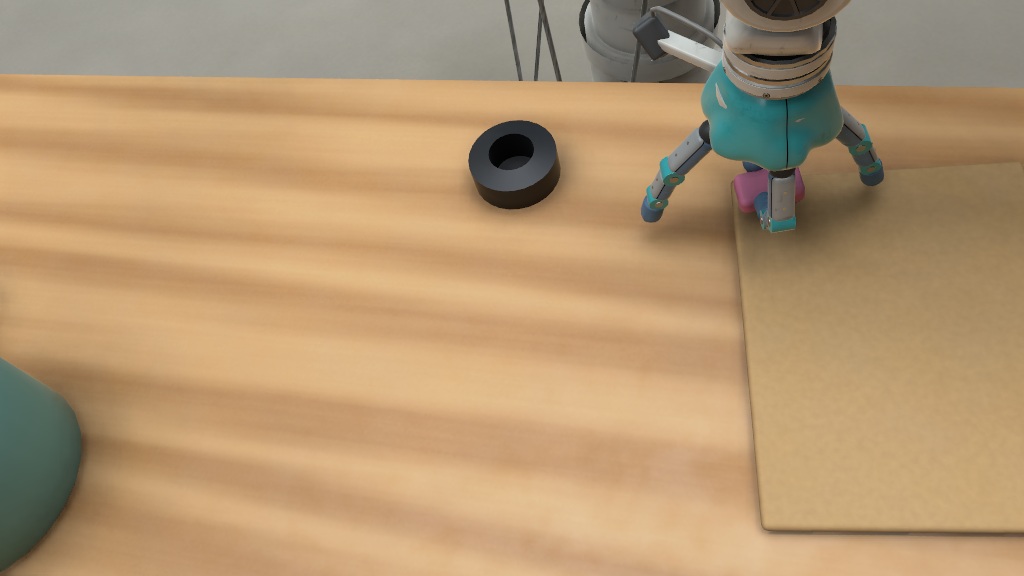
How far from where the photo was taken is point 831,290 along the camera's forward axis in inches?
22.42

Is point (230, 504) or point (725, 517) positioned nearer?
point (725, 517)

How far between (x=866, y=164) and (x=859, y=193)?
1.76 inches

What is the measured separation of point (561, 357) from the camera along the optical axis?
1.935 ft

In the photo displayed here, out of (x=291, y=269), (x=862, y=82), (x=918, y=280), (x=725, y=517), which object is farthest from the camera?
(x=862, y=82)

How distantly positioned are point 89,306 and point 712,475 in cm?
50.7

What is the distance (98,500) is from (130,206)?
0.264 meters

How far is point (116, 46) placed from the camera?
2.045 metres

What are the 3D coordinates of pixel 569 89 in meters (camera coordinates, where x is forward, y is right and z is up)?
(0.713, 0.049, 0.168)

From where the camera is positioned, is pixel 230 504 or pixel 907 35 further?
pixel 907 35

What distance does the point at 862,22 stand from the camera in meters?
1.662

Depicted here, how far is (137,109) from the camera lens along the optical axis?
79.8 centimetres

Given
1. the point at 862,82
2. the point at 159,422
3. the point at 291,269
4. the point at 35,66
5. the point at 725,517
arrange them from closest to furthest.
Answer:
the point at 725,517
the point at 159,422
the point at 291,269
the point at 862,82
the point at 35,66

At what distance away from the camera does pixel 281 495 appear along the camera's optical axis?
0.576 meters

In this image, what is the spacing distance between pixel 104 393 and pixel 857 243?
0.564 meters

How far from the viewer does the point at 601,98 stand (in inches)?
27.62

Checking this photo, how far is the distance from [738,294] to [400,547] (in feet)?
0.935

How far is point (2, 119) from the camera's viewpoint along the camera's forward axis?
2.712ft

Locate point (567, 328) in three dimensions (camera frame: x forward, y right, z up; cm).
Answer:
(60.0, 3.9, -2.9)

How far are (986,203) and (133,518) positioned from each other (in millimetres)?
629

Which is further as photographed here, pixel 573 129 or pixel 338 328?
pixel 573 129

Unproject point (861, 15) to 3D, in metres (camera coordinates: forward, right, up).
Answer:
(1.671, 0.692, 0.539)

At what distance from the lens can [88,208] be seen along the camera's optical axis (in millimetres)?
745
